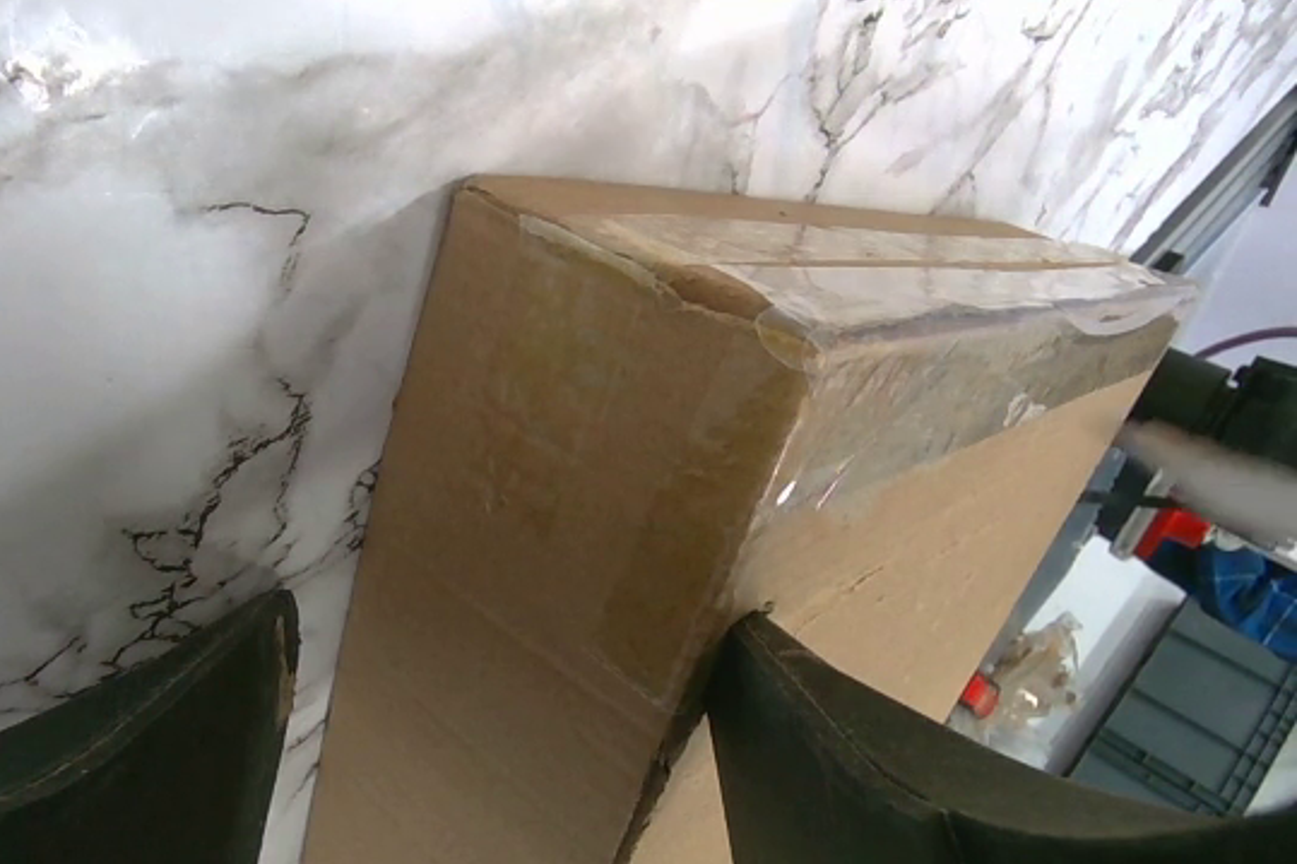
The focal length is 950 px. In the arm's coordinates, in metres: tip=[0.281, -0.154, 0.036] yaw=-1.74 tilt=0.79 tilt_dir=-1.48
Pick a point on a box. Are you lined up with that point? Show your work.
Box: at (689, 410)
Spot straight below the gripper: (493, 613)
Error right in the image ≈ 0.011 m
Error up in the image ≈ 0.045 m
Image right, in the arm's axes = (cos(yaw), sin(yaw)) = (cos(-1.74), sin(-1.74)) = (-0.168, -0.986)
Image up, in the arm's axes = (-sin(yaw), cos(yaw)) = (0.986, -0.168)
Move = error right × image right + error up × image up = 0.011 × (-0.168, -0.986) + 0.045 × (0.986, -0.168) = (0.043, -0.018) m
Goal = tip + move = (0.281, -0.154) + (0.043, -0.018) = (0.324, -0.172) m
Length of the move = √(0.043² + (-0.018)²) = 0.047 m
Lined up (within 0.02 m)? 0.047 ≥ 0.02, so no
